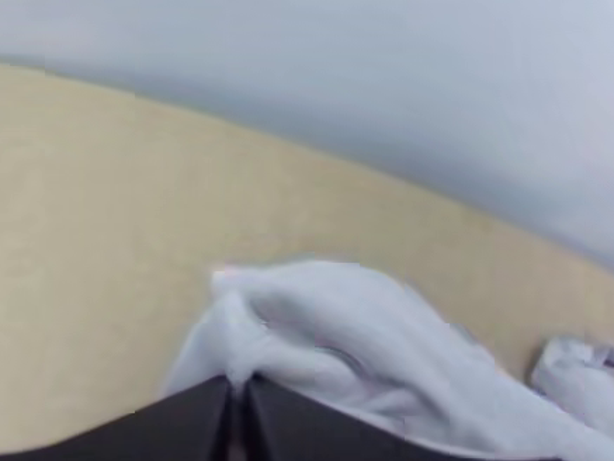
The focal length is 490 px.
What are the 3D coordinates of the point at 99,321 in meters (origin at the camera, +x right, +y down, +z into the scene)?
(-0.138, 0.060, 0.299)

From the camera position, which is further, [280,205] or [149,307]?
[280,205]

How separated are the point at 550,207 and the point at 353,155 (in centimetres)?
25.9

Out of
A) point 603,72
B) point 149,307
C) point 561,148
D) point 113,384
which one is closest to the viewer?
point 113,384

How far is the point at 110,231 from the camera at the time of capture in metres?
0.329

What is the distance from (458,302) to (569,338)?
0.564 ft

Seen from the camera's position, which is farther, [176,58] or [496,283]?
[496,283]

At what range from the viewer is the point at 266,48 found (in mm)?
372

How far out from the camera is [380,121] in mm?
440

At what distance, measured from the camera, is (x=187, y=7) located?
0.335 m

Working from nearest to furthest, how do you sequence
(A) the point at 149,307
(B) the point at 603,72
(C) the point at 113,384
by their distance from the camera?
(C) the point at 113,384, (A) the point at 149,307, (B) the point at 603,72

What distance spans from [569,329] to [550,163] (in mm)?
182

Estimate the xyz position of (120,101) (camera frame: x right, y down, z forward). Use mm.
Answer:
(-155, -111, 379)

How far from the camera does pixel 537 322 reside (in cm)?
46.3

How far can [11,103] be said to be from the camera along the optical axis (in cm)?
33.9

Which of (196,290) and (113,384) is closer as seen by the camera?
(113,384)

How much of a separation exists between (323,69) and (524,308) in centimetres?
30.7

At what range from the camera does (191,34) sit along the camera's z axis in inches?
14.09

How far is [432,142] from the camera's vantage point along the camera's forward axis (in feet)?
1.510

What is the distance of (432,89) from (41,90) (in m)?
0.334

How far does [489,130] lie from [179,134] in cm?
28.7

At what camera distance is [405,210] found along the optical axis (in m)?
0.449

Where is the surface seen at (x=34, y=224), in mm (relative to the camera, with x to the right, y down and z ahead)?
(-193, -7, 308)
